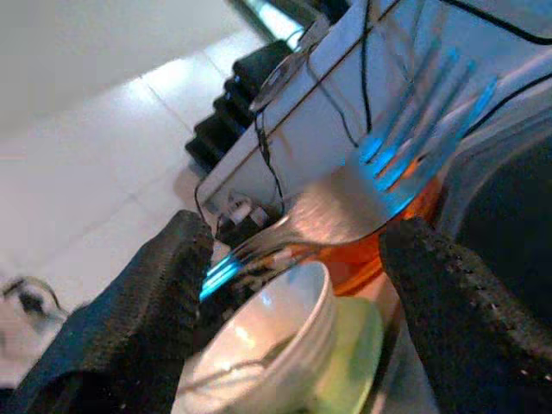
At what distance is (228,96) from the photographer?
0.73 m

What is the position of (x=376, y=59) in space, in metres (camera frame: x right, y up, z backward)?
(0.134, 0.191, -0.459)

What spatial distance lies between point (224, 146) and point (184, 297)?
760 millimetres

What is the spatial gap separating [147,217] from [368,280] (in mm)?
647

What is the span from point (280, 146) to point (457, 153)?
0.32 m

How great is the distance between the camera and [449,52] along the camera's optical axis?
41.6 cm

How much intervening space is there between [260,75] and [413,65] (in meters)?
0.31

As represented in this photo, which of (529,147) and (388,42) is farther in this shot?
(388,42)

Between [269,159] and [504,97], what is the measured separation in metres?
0.40

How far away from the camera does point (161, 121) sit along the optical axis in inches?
37.84

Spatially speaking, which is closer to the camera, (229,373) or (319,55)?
(229,373)

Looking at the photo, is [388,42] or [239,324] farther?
[388,42]

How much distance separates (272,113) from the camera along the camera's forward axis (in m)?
0.61

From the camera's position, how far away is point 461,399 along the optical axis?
0.222 ft

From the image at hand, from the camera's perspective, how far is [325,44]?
48.3 centimetres

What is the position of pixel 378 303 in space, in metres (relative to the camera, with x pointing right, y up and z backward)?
(0.092, -0.090, -0.308)

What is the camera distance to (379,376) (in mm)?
239

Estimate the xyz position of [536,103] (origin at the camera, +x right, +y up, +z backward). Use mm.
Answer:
(291, 112, -382)

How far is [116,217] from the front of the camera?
2.671ft

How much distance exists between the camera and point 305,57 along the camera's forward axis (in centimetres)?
51.2

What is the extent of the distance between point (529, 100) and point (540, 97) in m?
0.01

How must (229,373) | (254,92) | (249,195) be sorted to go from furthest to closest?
(249,195), (254,92), (229,373)

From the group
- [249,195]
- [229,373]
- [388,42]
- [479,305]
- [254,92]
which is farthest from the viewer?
[249,195]
